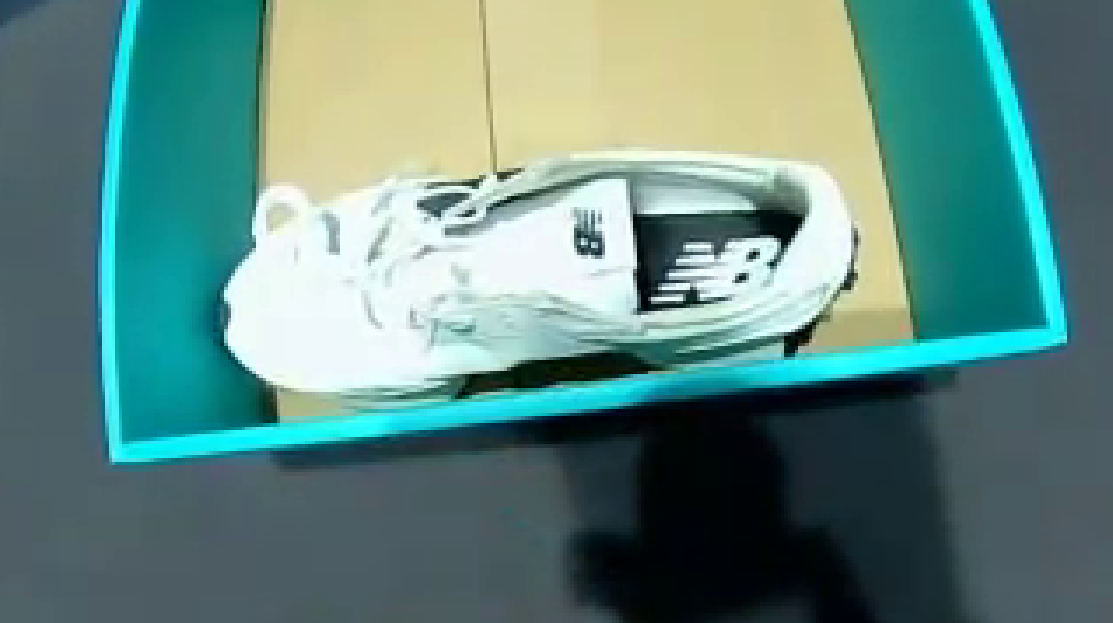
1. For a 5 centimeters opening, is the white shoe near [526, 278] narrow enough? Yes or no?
no
